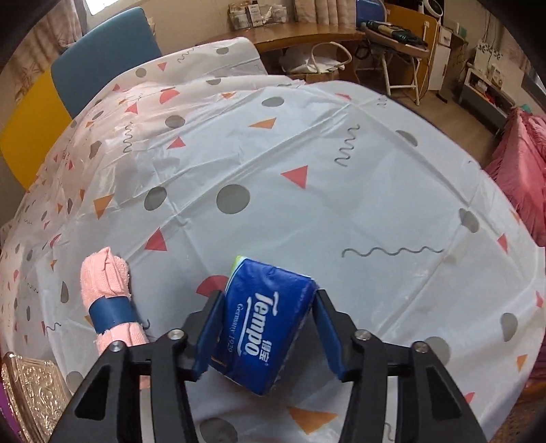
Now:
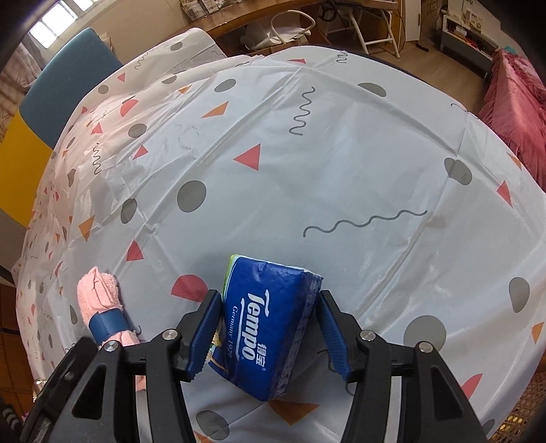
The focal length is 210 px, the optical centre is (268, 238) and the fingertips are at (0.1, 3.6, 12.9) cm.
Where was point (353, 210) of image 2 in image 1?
[386, 240]
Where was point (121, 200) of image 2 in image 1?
[148, 186]
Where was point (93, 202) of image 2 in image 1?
[116, 180]
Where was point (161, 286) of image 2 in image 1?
[186, 282]
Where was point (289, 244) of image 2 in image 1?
[329, 262]
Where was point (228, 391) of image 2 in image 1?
[239, 399]
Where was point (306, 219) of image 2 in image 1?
[346, 241]
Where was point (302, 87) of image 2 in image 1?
[348, 122]
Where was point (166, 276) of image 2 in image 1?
[193, 273]
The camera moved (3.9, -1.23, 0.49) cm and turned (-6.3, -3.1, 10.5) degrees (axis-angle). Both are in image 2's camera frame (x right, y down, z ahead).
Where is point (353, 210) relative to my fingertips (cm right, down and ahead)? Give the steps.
In image 1: (386, 240)
Lens distortion: too large to triangulate
Depth by eye ≈ 13.4 cm
Right of the camera ≈ 5.8 cm
Down from the camera ≈ -1.9 cm
Offset = (right, down, depth) - fingertips = (5.8, -1.9, 13.4) - (0.1, 3.6, 12.9) = (5.7, -5.5, 0.5) cm
Between the fingers? no
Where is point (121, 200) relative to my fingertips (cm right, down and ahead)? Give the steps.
In image 1: (148, 186)
Lens distortion: too large to triangulate
Depth by eye ≈ 20.7 cm
Right of the camera ≈ -17.8 cm
Down from the camera ≈ -4.6 cm
Offset = (right, down, depth) - fingertips = (-17.8, -4.6, 20.7) - (0.1, 3.6, 12.9) = (-17.9, -8.2, 7.8) cm
Between the fingers? no
